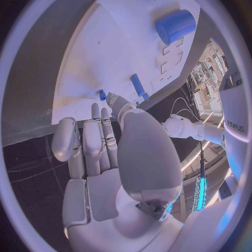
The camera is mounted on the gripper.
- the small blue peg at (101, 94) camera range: 13.1 cm
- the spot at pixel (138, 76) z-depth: 16.5 cm
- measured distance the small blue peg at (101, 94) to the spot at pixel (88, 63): 5.5 cm
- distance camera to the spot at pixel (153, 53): 11.1 cm
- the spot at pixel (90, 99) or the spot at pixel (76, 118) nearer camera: The spot at pixel (90, 99)
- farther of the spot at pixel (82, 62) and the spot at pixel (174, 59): The spot at pixel (174, 59)
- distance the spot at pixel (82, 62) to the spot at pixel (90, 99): 8.6 cm
